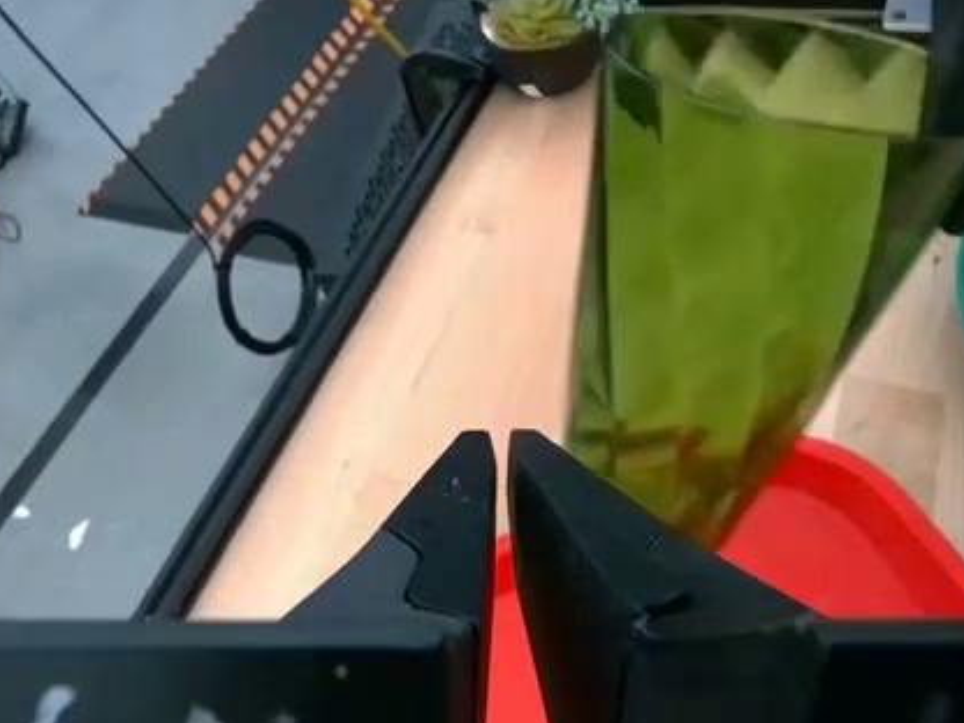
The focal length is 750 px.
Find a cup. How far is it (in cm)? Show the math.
Position in the image: (738, 269)
Endpoints: (599, 162), (849, 322)
Size in pixels = √((849 - 599)² + (322 - 162)²) = 297 px
Physical size ≈ 6.8 cm
Distance from the camera = focal length · physical size / size in pixels = 750 · 6.8 / 297 = 17.2 cm
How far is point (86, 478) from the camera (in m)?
1.586
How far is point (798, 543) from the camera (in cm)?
35.8
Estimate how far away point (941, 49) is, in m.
0.156
